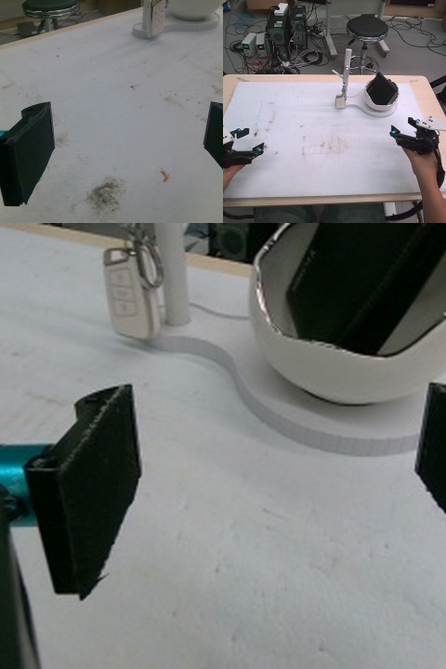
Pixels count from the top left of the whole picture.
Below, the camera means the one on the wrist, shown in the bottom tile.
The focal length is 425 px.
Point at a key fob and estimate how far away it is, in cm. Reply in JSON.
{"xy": [129, 293], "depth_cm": 30.3}
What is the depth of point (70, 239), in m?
0.507
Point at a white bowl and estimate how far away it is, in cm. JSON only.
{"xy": [363, 362], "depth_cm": 22.1}
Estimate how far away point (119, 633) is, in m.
0.177
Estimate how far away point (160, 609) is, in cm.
18.4
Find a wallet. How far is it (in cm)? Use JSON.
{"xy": [367, 268], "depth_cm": 21.8}
